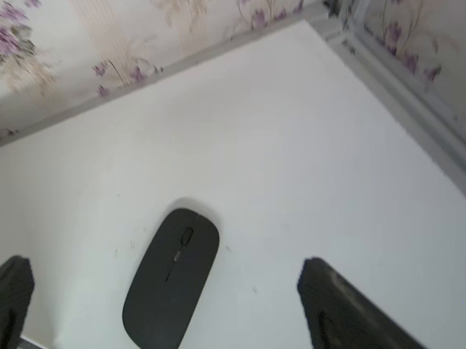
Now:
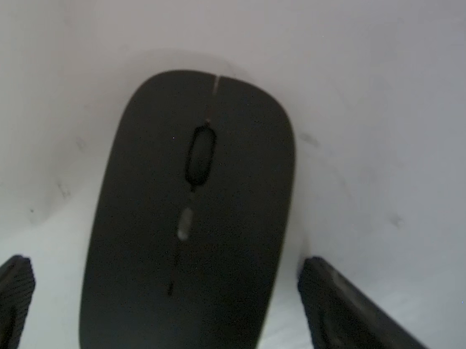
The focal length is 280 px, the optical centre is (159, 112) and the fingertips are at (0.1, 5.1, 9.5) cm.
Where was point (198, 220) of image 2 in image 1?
[181, 260]
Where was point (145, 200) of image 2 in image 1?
[165, 248]
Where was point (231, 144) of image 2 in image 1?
[197, 236]
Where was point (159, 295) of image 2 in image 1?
[161, 284]
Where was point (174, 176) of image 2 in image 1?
[176, 240]
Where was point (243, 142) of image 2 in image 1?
[201, 237]
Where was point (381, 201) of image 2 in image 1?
[250, 280]
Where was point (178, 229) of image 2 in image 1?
[174, 257]
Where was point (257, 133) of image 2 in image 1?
[207, 236]
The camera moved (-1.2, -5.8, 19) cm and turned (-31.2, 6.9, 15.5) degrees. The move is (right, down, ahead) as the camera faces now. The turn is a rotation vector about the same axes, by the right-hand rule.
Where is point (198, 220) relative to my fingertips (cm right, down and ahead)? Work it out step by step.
Same point in image 1: (181, 260)
Lens distortion: small, but non-square pixels can throw off triangulation
Estimated depth ≈ 8.3 cm
Right of the camera ≈ 1.2 cm
Down from the camera ≈ 3.0 cm
Offset = (right, down, depth) − fingertips = (1.2, 3.0, 8.3) − (0.1, 5.1, 9.5) = (1.1, -2.1, -1.2) cm
Between the fingers? no
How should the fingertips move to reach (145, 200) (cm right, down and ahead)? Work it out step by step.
Same point in image 1: (165, 248)
Lens distortion: small, but non-square pixels can throw off triangulation
Estimated depth ≈ 8.6 cm
Right of the camera ≈ -0.4 cm
Down from the camera ≈ 2.5 cm
Offset = (right, down, depth) − fingertips = (-0.4, 2.5, 8.6) − (0.1, 5.1, 9.5) = (-0.5, -2.6, -0.9) cm
Between the fingers? no
